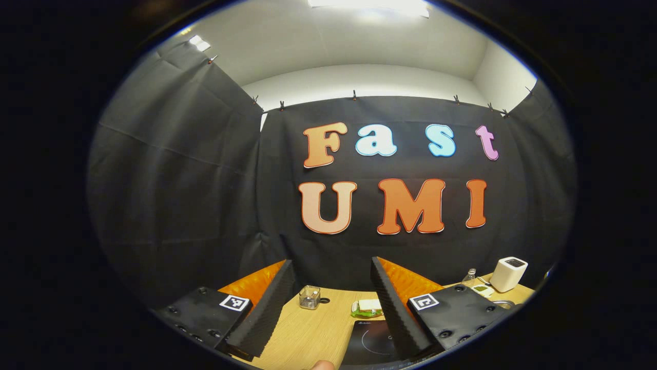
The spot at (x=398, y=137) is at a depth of 835 millimeters.
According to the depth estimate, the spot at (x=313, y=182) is 920 millimeters from the camera.
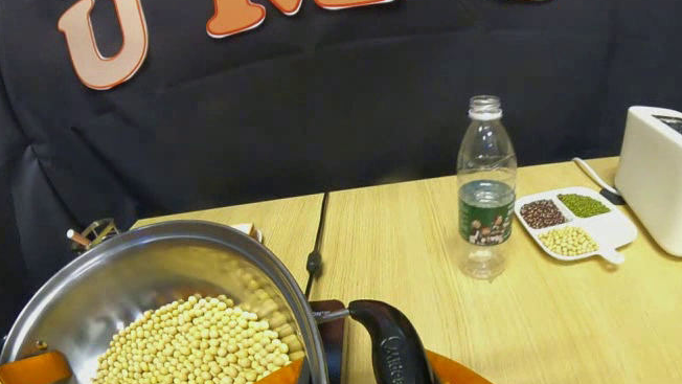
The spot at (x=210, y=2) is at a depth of 505 millimeters.
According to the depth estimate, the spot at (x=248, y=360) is 162 millimeters from the camera.
